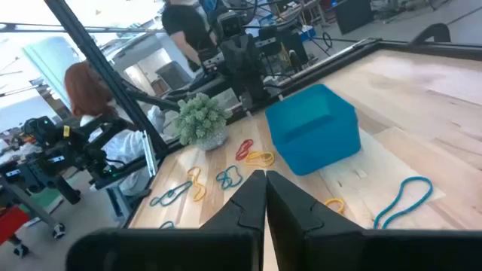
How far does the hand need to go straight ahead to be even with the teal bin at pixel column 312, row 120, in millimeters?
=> 372 mm
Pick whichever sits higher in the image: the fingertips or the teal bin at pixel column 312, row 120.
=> The teal bin at pixel column 312, row 120
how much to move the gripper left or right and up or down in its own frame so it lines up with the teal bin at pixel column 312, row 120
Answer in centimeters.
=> Right by 12.6 cm; down by 8.3 cm
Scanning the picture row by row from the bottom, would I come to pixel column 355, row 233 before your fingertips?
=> Yes
